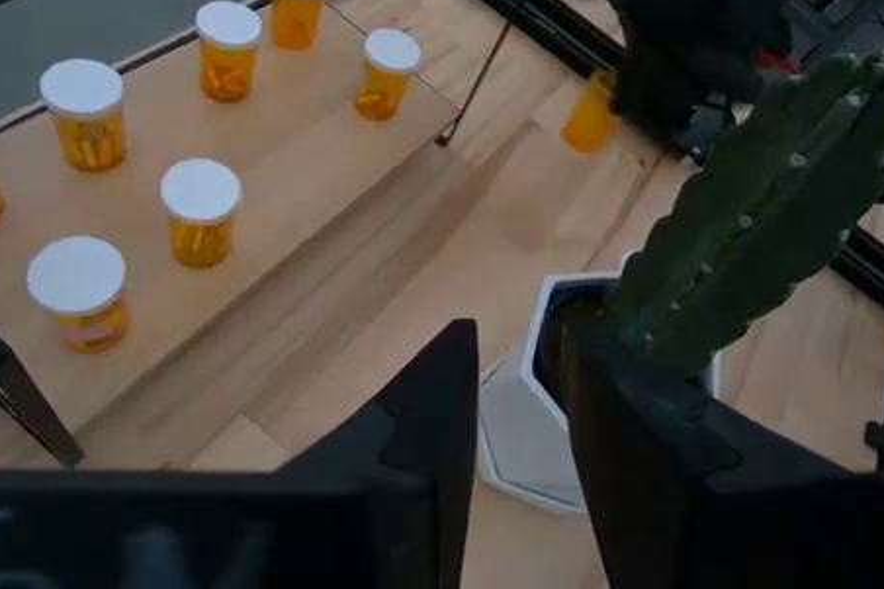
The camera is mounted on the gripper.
If this photo were printed on thin paper and viewed from the printed side, on which side would the cactus be: right or left?
right
Which of the gripper's sides, left or right, faces away from the cactus from the wrist camera's view?
left
